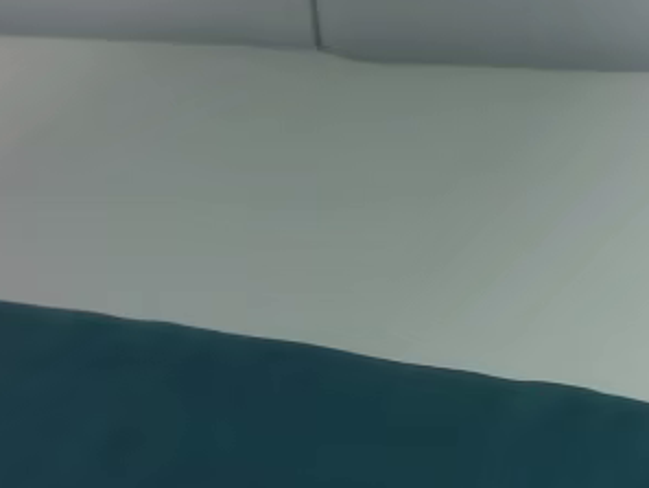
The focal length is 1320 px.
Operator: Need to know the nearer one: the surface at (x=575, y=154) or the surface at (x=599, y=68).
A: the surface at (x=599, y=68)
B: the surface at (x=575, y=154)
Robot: B
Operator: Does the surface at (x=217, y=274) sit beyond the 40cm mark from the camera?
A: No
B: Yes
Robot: B
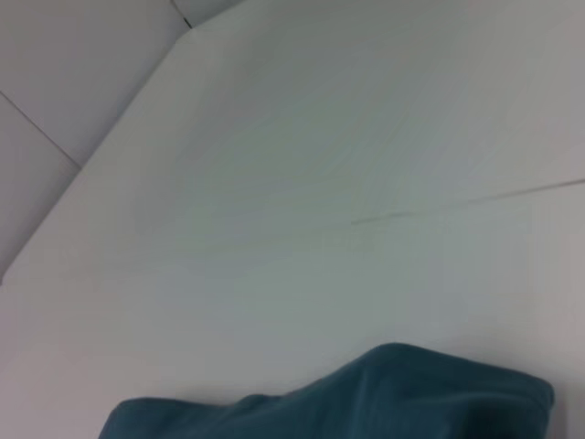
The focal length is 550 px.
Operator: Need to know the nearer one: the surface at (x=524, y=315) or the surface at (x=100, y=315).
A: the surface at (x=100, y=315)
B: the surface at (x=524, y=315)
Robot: B
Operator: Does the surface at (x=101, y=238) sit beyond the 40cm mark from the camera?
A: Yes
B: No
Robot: A
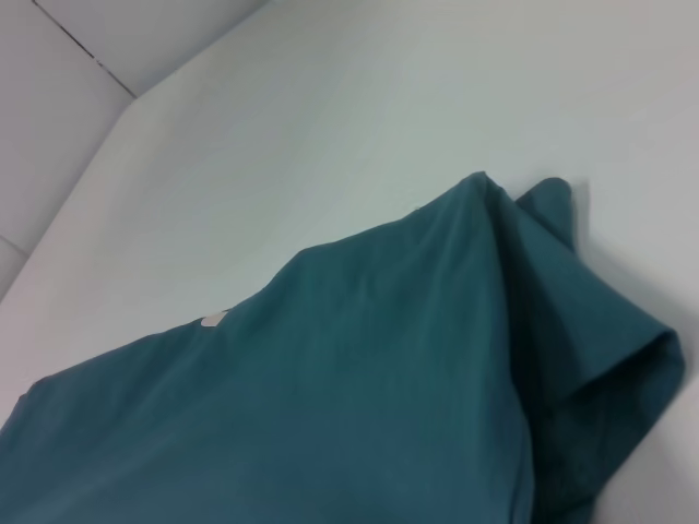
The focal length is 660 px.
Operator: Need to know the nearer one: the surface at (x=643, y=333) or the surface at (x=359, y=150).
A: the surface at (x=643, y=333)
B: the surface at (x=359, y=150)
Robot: A
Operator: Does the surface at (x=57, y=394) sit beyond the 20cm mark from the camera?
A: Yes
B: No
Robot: A
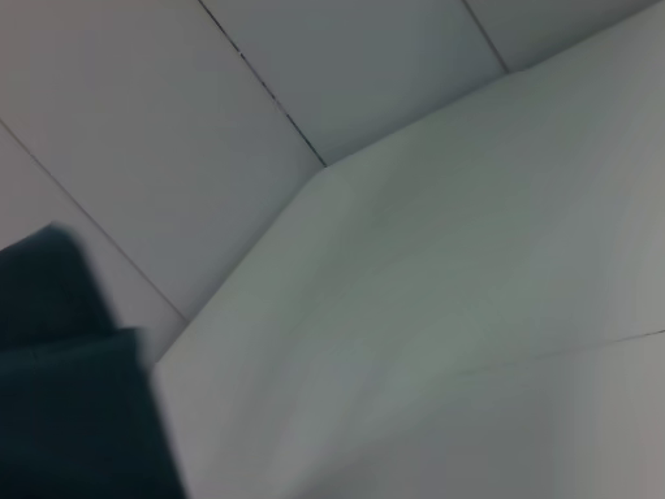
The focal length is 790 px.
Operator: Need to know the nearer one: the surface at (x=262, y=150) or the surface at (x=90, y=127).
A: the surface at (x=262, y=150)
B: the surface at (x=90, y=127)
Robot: B
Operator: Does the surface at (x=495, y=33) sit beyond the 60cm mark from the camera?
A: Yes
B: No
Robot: A
